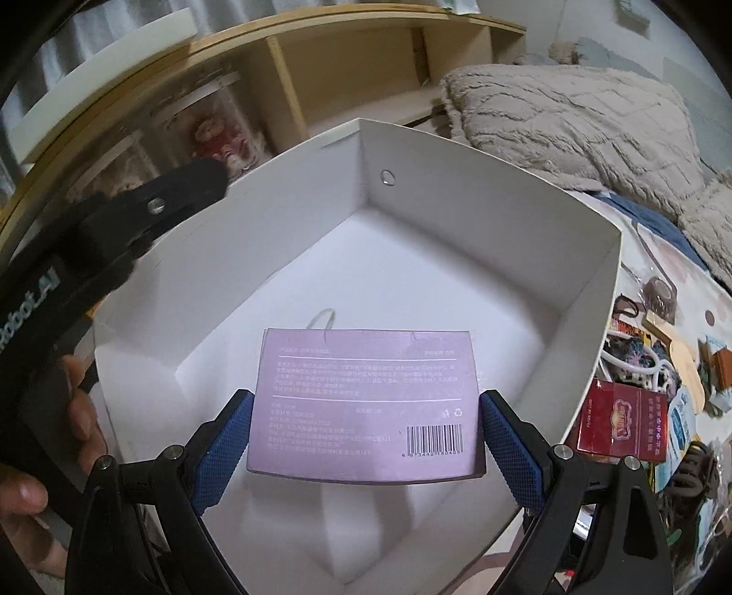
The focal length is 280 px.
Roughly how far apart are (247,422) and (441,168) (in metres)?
0.240

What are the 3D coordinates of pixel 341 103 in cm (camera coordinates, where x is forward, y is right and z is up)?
(61.5, -7.5, 58.2)

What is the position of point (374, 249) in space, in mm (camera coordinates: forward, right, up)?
(292, 7, 70)

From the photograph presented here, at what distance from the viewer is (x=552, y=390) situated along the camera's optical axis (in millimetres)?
131

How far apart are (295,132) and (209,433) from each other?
0.474 meters

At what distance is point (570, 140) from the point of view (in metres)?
0.298

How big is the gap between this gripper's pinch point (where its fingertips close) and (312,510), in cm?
12.2

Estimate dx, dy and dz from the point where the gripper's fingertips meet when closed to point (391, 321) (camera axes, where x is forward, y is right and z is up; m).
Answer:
(0.116, 0.019, 0.032)

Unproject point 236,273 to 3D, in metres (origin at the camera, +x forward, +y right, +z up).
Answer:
(0.246, -0.125, 0.040)

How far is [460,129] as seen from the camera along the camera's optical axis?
0.384m

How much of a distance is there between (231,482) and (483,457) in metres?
0.200

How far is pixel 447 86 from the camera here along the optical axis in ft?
1.480

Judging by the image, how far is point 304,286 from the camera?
0.276 meters

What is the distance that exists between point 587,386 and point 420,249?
8.81 inches

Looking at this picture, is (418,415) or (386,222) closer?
(418,415)

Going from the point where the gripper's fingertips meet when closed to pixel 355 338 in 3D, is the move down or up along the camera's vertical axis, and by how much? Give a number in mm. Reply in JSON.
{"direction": "up", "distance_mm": 27}

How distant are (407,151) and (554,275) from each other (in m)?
0.175

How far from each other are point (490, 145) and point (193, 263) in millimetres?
412

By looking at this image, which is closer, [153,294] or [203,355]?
[153,294]

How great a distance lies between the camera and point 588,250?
6.47 inches

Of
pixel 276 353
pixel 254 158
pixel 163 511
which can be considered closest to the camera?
pixel 163 511

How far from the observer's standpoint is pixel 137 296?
17.2 cm

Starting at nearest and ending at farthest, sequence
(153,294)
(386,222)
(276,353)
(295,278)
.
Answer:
(276,353), (153,294), (295,278), (386,222)

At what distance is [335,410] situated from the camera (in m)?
0.102

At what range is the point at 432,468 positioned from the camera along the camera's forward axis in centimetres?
9.0

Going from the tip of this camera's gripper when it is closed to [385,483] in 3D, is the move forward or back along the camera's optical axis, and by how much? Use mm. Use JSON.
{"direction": "back", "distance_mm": 39}

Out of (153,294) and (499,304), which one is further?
(499,304)
